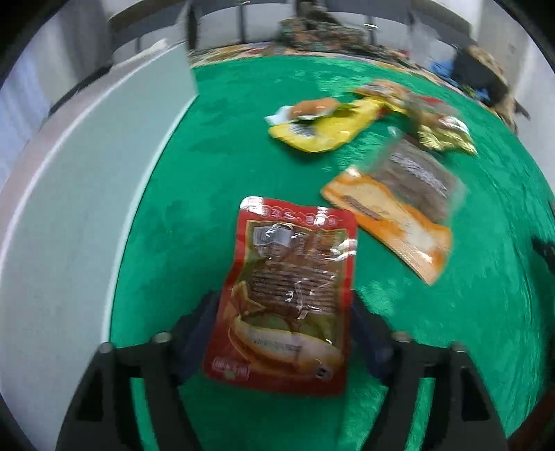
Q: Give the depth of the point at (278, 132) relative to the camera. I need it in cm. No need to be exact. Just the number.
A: 19
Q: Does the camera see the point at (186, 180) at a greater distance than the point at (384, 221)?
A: yes
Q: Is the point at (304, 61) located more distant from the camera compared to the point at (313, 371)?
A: yes
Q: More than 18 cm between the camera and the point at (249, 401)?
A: no
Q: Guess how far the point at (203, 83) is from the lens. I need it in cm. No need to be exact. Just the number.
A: 30
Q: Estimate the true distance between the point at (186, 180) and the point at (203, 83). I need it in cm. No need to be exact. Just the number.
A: 27
